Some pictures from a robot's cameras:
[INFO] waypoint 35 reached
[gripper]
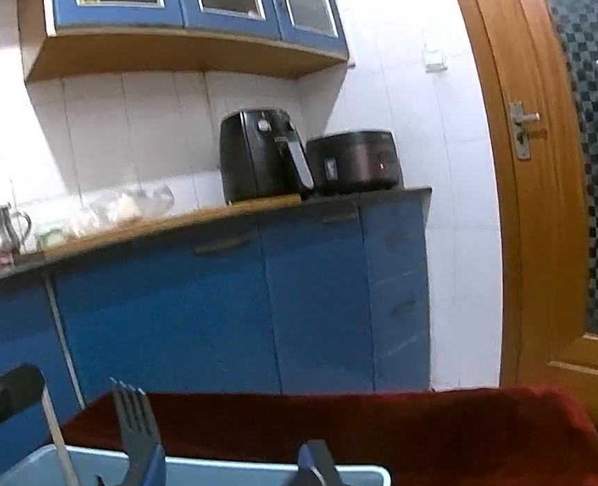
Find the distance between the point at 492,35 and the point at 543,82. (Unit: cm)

~21.9 cm.

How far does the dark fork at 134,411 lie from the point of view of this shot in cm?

~17.0 cm.

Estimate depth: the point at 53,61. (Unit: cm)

~94.1 cm.

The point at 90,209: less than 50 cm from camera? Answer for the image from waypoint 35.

No.

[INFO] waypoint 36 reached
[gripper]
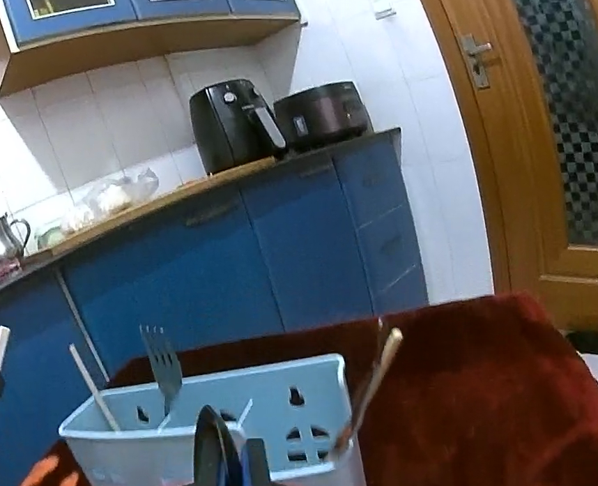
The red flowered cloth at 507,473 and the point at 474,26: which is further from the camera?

The point at 474,26.

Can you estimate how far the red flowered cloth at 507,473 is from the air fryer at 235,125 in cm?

~118.3 cm.

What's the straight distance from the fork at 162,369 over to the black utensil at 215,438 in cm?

~17.9 cm.

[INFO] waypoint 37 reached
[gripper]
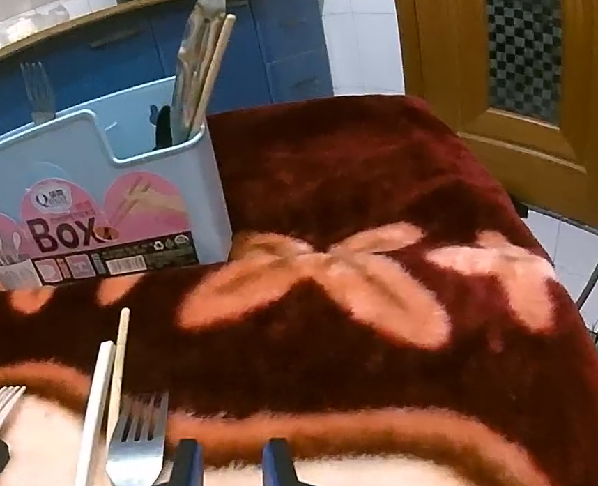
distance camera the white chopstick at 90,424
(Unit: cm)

~15.4 cm.

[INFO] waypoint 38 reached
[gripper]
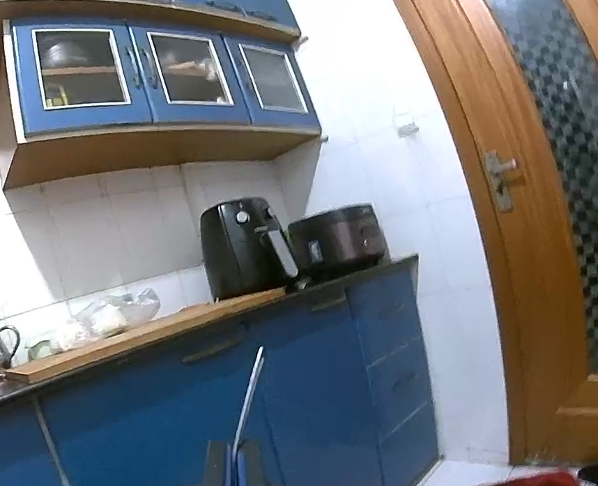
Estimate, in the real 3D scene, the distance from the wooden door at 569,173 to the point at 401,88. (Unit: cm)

~62.0 cm.

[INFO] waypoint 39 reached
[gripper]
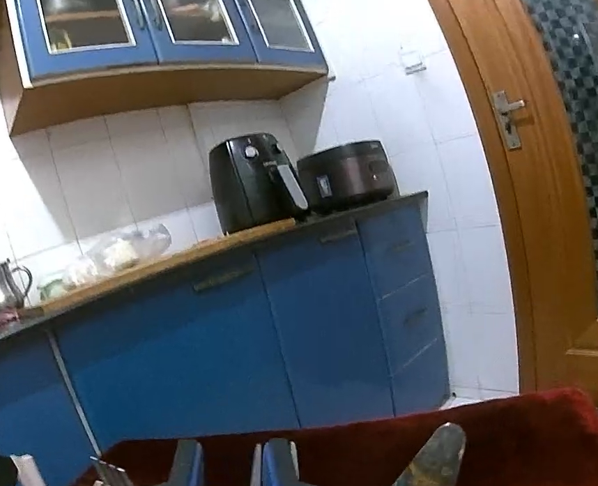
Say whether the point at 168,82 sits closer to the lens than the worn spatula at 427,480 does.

No.

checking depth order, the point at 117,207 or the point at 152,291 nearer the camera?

The point at 152,291.

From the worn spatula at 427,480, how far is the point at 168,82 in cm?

~128.4 cm.

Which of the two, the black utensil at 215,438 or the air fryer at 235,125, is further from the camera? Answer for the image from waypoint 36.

The air fryer.

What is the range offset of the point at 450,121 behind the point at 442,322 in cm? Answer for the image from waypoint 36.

~92.7 cm.

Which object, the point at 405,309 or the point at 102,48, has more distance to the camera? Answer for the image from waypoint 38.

The point at 405,309.

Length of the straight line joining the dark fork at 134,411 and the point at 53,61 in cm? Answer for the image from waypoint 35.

~111.9 cm.

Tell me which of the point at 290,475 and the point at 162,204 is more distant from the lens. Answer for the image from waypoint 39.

The point at 162,204.

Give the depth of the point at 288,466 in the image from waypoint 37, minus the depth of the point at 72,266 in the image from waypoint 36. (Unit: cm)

-61.7 cm.

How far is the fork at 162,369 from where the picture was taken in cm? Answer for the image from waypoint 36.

~26.5 cm.

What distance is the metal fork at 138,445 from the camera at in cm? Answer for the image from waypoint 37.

~14.4 cm.

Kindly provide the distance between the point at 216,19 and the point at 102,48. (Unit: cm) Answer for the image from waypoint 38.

~42.4 cm.

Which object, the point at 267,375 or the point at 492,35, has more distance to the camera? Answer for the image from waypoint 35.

The point at 492,35.

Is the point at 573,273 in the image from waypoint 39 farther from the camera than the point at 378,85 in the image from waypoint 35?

No.

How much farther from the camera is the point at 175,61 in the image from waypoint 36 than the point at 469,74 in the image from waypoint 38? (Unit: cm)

24.5 cm.

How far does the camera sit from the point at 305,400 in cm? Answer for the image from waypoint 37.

~16.4 cm.

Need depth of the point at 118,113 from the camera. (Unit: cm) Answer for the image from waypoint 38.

~101.7 cm.

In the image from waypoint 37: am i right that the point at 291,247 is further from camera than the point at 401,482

Yes.

